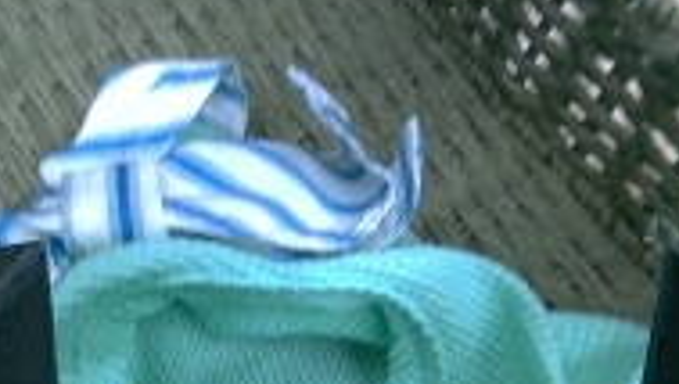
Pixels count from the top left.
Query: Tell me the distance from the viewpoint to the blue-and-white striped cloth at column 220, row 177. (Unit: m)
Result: roughly 0.165 m
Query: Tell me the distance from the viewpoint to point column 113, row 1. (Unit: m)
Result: roughly 0.229 m
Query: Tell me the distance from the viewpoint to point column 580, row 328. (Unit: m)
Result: roughly 0.166 m
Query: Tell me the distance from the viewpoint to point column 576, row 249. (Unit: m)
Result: roughly 0.205 m
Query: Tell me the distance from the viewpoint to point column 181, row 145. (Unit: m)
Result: roughly 0.171 m
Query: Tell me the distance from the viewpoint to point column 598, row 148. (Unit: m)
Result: roughly 0.194 m
